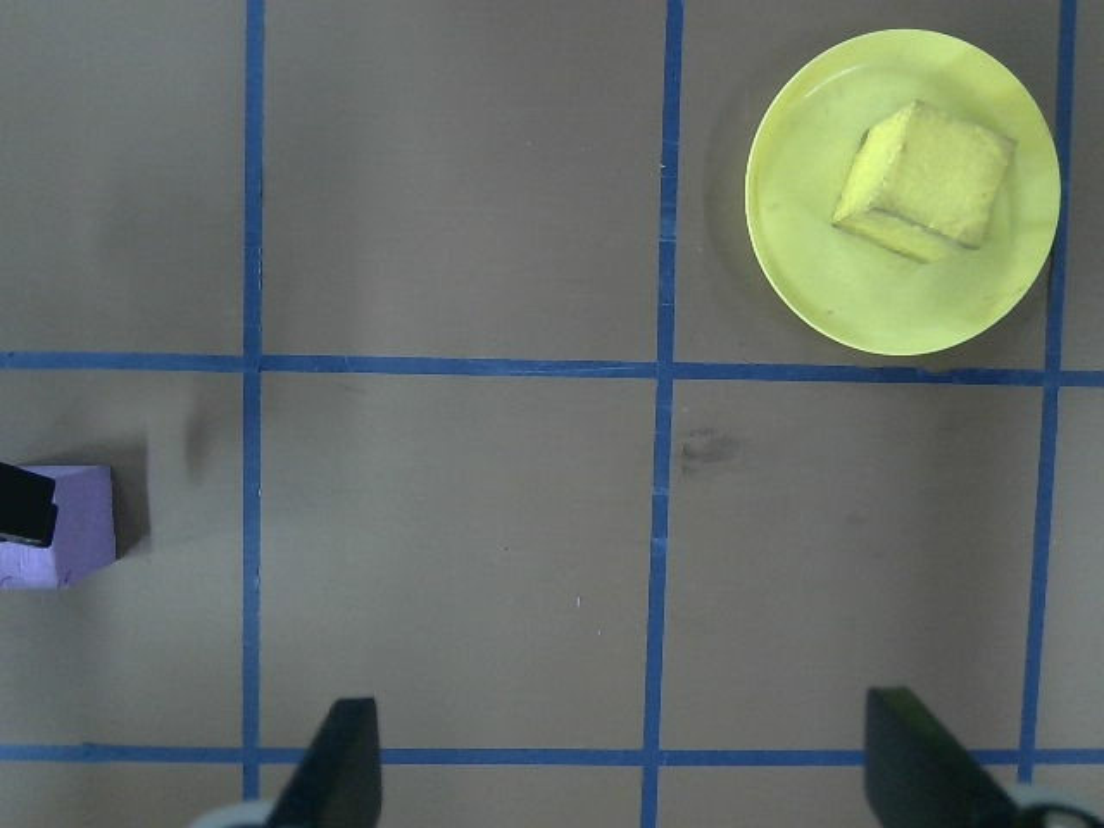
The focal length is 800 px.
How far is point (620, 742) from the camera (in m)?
0.491
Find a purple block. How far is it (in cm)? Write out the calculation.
Location: (81, 551)
Endpoints: (58, 466), (58, 587)
Span in the image = 587 - 466 = 121 px
True span ≈ 6.6 cm
Depth = focal length × true span / span in the image = 800 × 6.6 / 121 = 43.6 cm
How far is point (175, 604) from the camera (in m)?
0.476
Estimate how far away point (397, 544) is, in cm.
47.8
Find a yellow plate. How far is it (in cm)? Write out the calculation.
Location: (880, 302)
Endpoints: (831, 48), (973, 334)
Span in the image = √((973 - 831)² + (334 - 48)²) = 319 px
True span ≈ 18.3 cm
Depth = focal length × true span / span in the image = 800 × 18.3 / 319 = 45.9 cm
